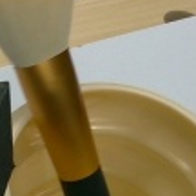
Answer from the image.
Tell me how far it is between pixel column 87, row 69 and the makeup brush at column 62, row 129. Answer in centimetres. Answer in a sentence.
Taking depth into account, pixel column 87, row 69 and the makeup brush at column 62, row 129 are 19.4 cm apart.
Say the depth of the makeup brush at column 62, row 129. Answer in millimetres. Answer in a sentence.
The makeup brush at column 62, row 129 appears at a camera distance of 129 mm.
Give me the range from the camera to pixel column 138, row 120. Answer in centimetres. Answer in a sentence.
From the lens, pixel column 138, row 120 is about 17.3 cm away.
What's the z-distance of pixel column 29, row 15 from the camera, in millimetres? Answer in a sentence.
From where the picture was taken, pixel column 29, row 15 is about 118 mm away.
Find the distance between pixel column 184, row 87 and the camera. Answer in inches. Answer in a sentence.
Along the camera's viewing axis, pixel column 184, row 87 is 12.8 in out.
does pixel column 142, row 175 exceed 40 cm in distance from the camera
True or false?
false
